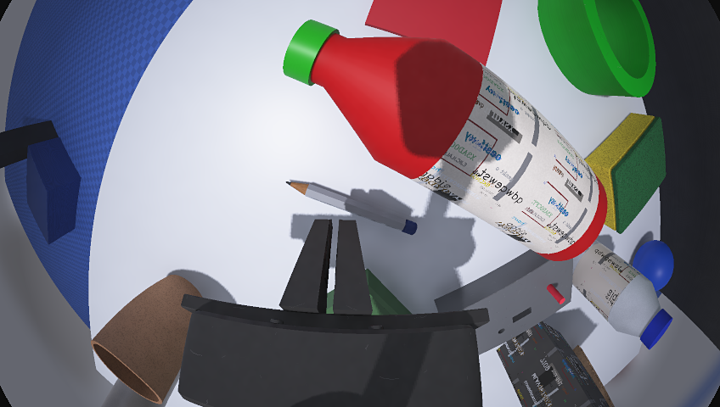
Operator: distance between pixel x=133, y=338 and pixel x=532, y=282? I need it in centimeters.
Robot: 29.4
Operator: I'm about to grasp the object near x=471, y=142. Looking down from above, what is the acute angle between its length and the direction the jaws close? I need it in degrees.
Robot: 26
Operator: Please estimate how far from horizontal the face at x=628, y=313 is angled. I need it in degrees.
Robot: 65
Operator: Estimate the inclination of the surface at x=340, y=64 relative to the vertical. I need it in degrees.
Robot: 60
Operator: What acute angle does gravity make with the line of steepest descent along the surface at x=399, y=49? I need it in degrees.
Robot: 49
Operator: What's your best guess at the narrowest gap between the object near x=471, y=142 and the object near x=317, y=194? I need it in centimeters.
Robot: 3.3
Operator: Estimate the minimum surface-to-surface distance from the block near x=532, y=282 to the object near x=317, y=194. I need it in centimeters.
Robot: 6.8
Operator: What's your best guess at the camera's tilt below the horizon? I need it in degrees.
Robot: 70
